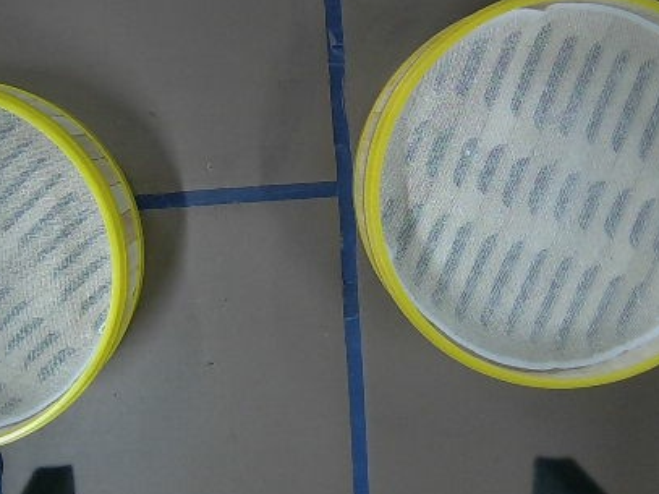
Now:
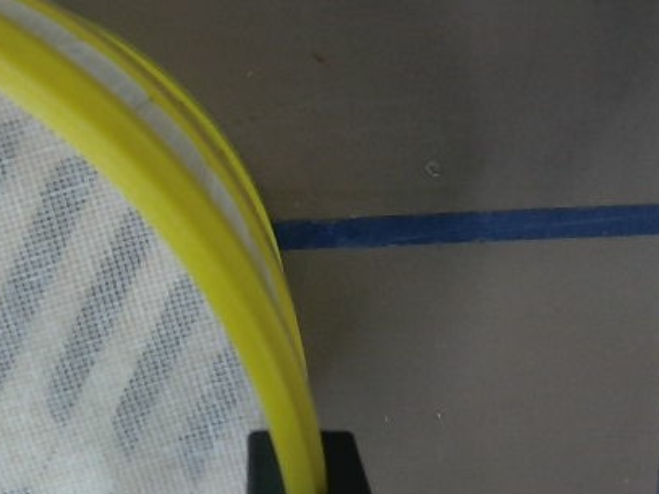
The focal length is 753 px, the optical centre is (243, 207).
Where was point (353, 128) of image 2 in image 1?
[170, 147]
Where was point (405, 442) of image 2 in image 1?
[209, 315]
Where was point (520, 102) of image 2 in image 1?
[248, 133]
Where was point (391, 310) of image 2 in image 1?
[195, 240]
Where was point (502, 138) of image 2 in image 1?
[242, 150]
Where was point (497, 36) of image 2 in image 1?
[234, 102]
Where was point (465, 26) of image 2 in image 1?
[219, 98]
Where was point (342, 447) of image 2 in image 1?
on the gripper
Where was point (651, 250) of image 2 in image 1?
[321, 205]
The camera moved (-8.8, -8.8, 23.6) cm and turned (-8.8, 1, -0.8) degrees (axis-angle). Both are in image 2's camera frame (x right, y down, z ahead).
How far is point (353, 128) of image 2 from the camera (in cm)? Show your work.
In image 1: (170, 147)
Lens distortion: small
With the camera's turn undone = (170, 147) rotated by (8.8, -1, 0.8) degrees = (156, 27)
Shift in x = 156 − 353 = -197 px
Pixels from centre = 156 − 243 = -87 px
Depth = (focal length × move right − pixels from centre × move ahead) ÷ shift = (753 × (-8.8) − (-87) × 23.6) ÷ (-197) = (-6626.4 − (-2053.2)) ÷ (-197) = -4573.2 ÷ (-197) = 23.2 cm
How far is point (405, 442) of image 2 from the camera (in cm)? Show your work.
In image 1: (209, 315)
Lens distortion: small
With the camera's turn undone = (209, 315) rotated by (8.8, -1, 0.8) degrees = (196, 198)
Shift in y = 198 − 442 = -244 px
Pixels from centre = 198 − 207 = -9 px
Depth = (focal length × move down − pixels from centre × move ahead) ÷ shift = (753 × (-8.8) − (-9) × 23.6) ÷ (-244) = (-6626.4 − (-212.4)) ÷ (-244) = -6414 ÷ (-244) = 26.3 cm
